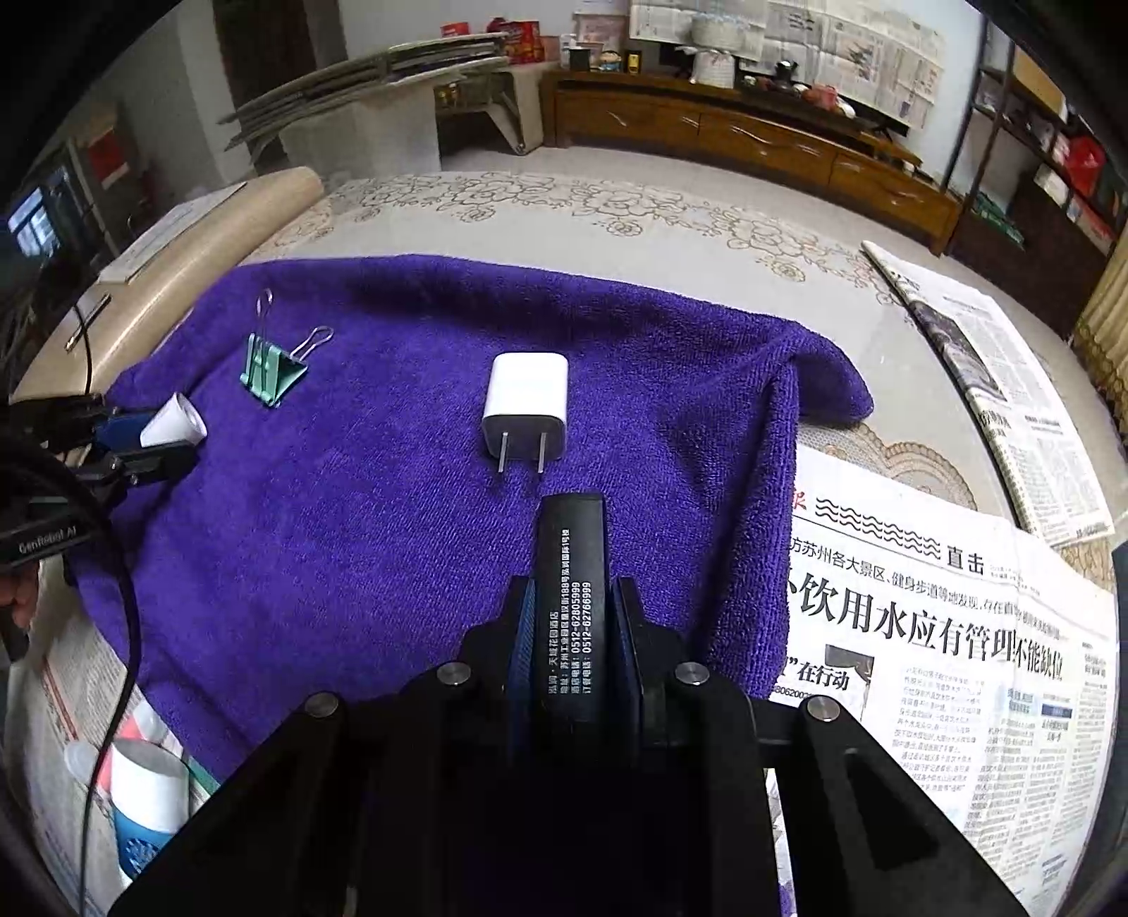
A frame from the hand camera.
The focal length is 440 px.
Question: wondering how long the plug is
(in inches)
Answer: ~1.4 inches

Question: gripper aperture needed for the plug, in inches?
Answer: ~1.0 inches

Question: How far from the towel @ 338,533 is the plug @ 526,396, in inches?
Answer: ~3.3 inches

